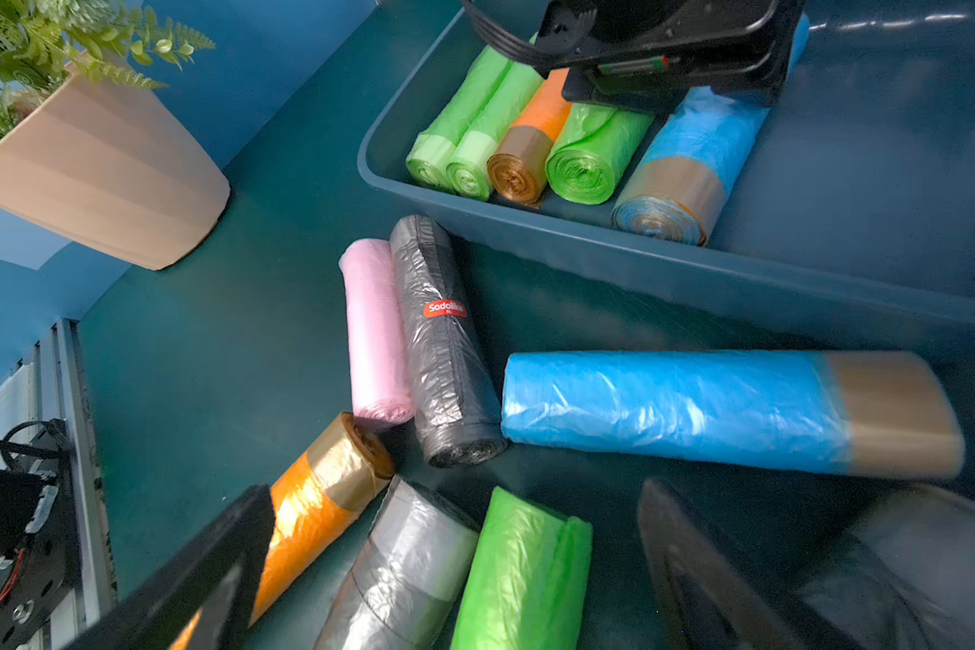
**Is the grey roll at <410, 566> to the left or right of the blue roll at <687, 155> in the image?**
left

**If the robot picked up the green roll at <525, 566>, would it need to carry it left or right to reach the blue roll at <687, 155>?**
right

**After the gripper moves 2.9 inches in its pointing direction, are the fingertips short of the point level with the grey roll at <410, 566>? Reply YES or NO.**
NO.

